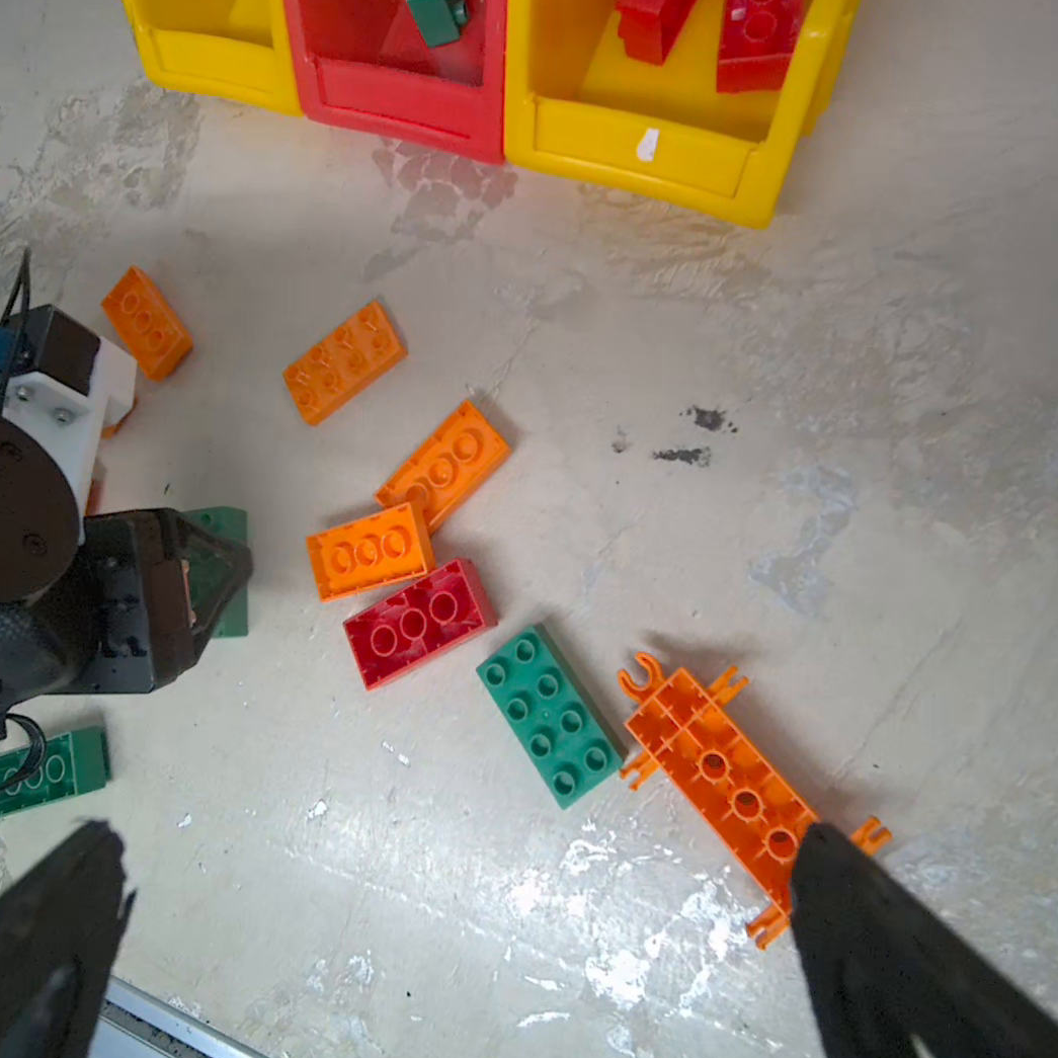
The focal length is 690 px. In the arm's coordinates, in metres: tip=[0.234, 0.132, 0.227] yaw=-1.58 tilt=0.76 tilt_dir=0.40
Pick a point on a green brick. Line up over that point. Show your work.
Green brick: pixel (545, 706)
Going straight down, the gripper lands at: (623, 730)
Error right in the picture ≈ -0.032 m
Error up in the picture ≈ 0.008 m
Picture right, in the arm's axes = (cos(yaw), sin(yaw)) = (cos(-1.58), sin(-1.58)) = (-0.009, -1.000)
Picture up, in the arm's axes = (-sin(yaw), cos(yaw)) = (1.000, -0.009)
Move = error right × picture right + error up × picture up = -0.032 × (-0.009, -1.000) + 0.008 × (1.000, -0.009) = (0.008, 0.032) m
New position = tip + move = (0.234, 0.132) + (0.008, 0.032) = (0.242, 0.164) m
Distance to move = √(0.008² + 0.032²) = 0.033 m
Lined up before the move (within 0.02 m)? 0.033 ≥ 0.02, so no
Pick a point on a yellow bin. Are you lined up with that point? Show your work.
Yellow bin: pixel (626, 124)
Going straight down, the gripper lands at: (623, 730)
Error right in the picture ≈ 0.018 m
Error up in the picture ≈ 0.225 m
Picture right, in the arm's axes = (cos(yaw), sin(yaw)) = (cos(-1.58), sin(-1.58)) = (-0.009, -1.000)
Picture up, in the arm's axes = (-sin(yaw), cos(yaw)) = (1.000, -0.009)
Move = error right × picture right + error up × picture up = 0.018 × (-0.009, -1.000) + 0.225 × (1.000, -0.009) = (0.225, -0.020) m
New position = tip + move = (0.234, 0.132) + (0.225, -0.020) = (0.459, 0.112) m
Distance to move = √(0.225² + (-0.020)²) = 0.226 m
Lined up (within 0.02 m)? 0.226 ≥ 0.02, so no
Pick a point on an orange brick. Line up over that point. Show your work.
Orange brick: pixel (356, 355)
Going straight down, the gripper lands at: (623, 730)
Error right in the picture ≈ -0.125 m
Error up in the picture ≈ 0.168 m
Picture right, in the arm's axes = (cos(yaw), sin(yaw)) = (cos(-1.58), sin(-1.58)) = (-0.009, -1.000)
Picture up, in the arm's axes = (-sin(yaw), cos(yaw)) = (1.000, -0.009)
Move = error right × picture right + error up × picture up = -0.125 × (-0.009, -1.000) + 0.168 × (1.000, -0.009) = (0.169, 0.123) m
New position = tip + move = (0.234, 0.132) + (0.169, 0.123) = (0.403, 0.255) m
Distance to move = √(0.169² + 0.123²) = 0.209 m
Lined up before the move (within 0.02 m)? 0.209 ≥ 0.02, so no
